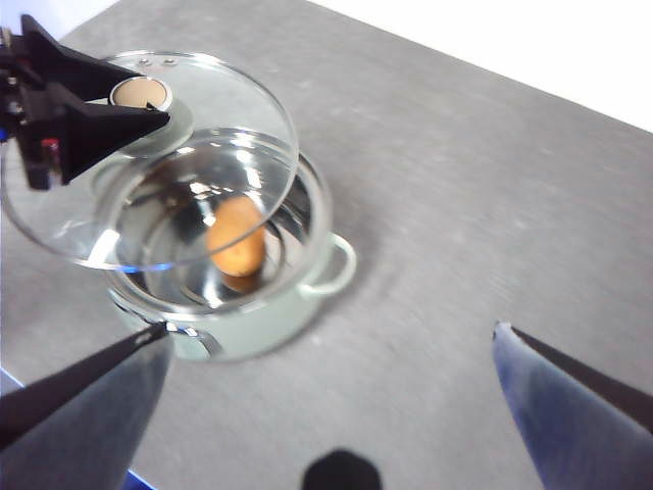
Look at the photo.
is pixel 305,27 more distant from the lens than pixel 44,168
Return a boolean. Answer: true
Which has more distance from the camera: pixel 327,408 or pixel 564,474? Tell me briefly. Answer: Pixel 327,408.
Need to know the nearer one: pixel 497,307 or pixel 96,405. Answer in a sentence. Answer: Pixel 96,405 is closer to the camera.
